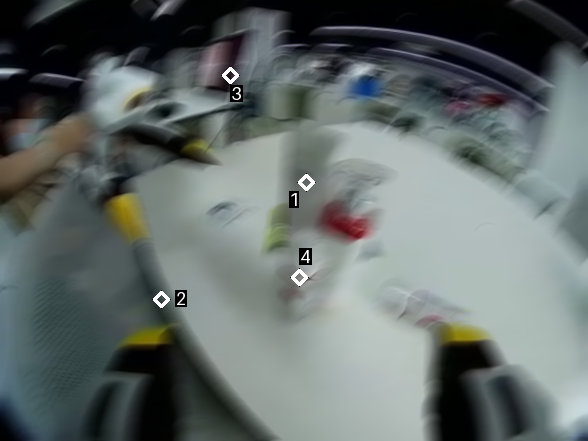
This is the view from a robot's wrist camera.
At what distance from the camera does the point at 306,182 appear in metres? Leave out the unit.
0.186
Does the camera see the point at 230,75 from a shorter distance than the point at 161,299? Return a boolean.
False
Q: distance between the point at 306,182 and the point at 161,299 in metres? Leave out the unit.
0.227
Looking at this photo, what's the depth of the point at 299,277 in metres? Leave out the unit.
0.176
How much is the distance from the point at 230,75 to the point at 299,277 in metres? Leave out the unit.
0.653
